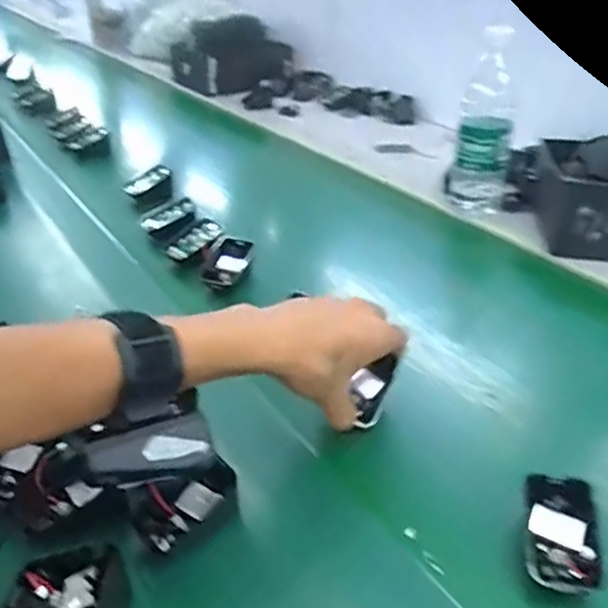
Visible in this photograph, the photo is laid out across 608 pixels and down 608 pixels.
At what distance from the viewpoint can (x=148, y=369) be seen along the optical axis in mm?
327

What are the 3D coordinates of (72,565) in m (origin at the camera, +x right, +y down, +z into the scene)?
(-0.138, 0.156, 0.362)

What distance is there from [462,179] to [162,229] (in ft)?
1.330

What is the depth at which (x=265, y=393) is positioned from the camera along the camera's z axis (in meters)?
0.471

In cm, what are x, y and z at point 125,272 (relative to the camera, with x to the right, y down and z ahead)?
(-37.1, -6.4, 126.2)

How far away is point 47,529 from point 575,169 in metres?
0.665

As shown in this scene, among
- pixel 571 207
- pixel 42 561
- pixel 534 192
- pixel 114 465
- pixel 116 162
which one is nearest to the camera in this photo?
pixel 114 465

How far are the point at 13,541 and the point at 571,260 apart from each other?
2.043ft

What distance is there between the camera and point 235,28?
1.410 meters

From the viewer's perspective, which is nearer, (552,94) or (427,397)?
(427,397)

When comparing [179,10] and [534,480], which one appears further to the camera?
[179,10]

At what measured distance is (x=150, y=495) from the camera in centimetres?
39.0

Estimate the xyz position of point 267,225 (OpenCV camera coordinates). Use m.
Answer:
(-0.128, -0.276, 2.147)

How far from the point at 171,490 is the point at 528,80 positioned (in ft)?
3.528

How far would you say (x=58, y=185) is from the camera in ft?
3.591

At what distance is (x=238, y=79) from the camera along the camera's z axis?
1.511 meters

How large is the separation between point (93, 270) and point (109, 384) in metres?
0.941

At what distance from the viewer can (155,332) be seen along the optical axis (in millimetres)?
332

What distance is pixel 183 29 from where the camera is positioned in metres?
1.740

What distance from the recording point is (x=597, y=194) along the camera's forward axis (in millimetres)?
670

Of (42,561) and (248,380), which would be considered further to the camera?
(248,380)

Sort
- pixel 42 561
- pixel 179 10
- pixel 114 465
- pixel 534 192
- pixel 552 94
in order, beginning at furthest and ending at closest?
1. pixel 179 10
2. pixel 552 94
3. pixel 534 192
4. pixel 42 561
5. pixel 114 465

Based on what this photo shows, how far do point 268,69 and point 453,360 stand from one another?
1173 mm
